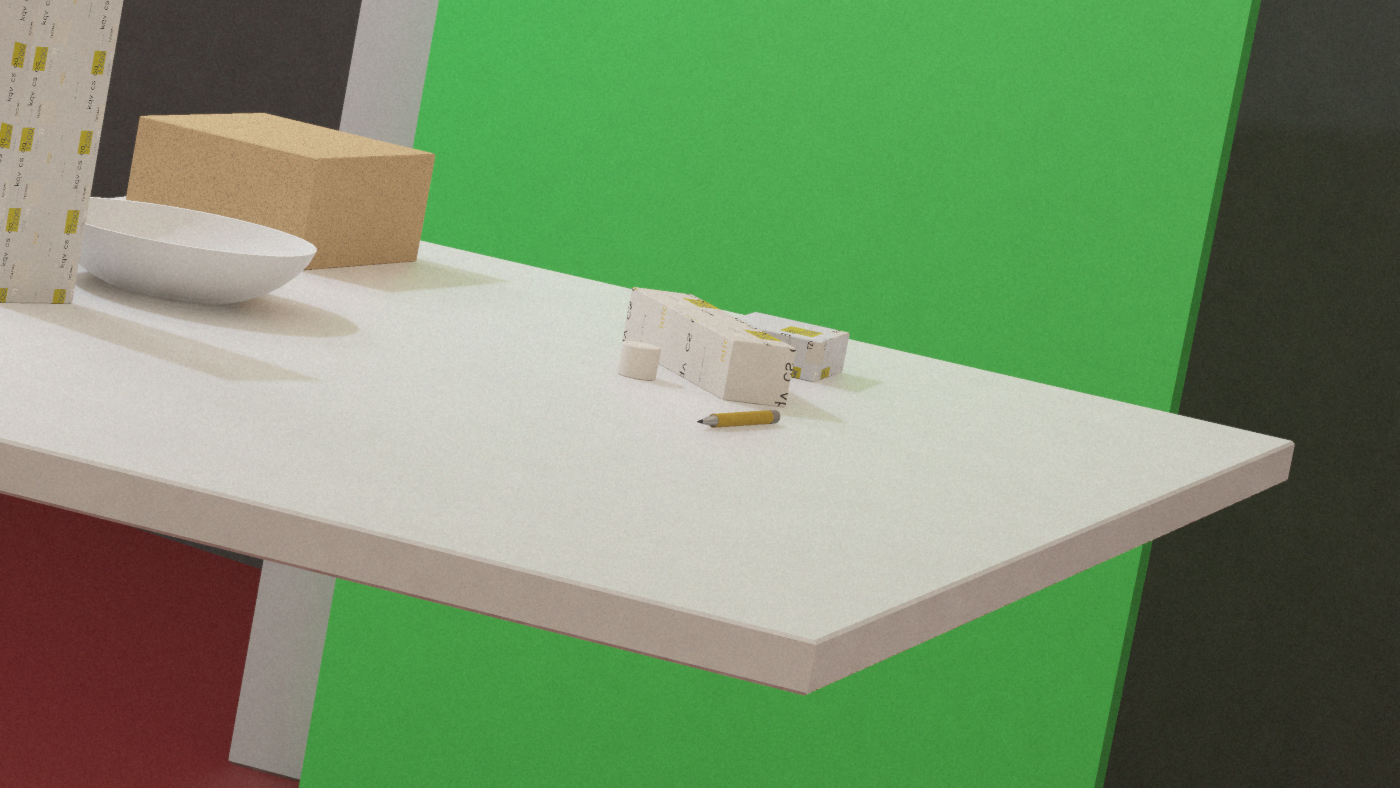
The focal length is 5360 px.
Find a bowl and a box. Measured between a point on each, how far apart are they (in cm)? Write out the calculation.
Bowl: at (187, 253), depth ≈ 348.4 cm
Box: at (289, 182), depth ≈ 378.6 cm
Difference across the image ≈ 7.2 cm
Depth difference = 378.6 − 348.4 = 30.2 cm
Straight-line distance = √(difference across the image² + depth difference²) = √(7.2² + 30.2²) = 31.0 cm
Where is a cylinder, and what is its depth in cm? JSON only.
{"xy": [639, 360], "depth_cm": 357.3}
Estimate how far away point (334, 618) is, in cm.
551.1
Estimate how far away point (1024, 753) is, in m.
5.285
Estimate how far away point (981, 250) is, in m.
5.257
